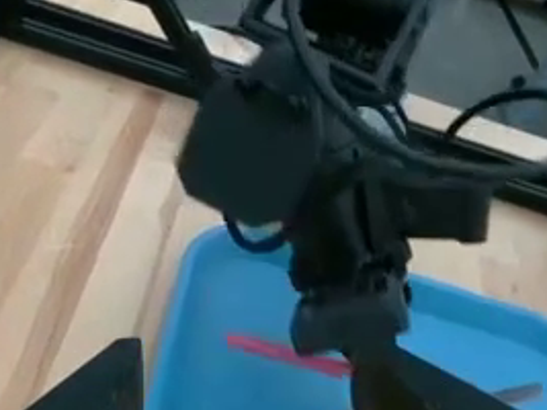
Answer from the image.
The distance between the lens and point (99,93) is 62.7cm.
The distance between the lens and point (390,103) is 34.4cm.
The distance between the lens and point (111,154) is 56.0cm.
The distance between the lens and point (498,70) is 324.4cm.
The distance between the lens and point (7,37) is 64.5cm.
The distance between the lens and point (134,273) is 46.4cm.
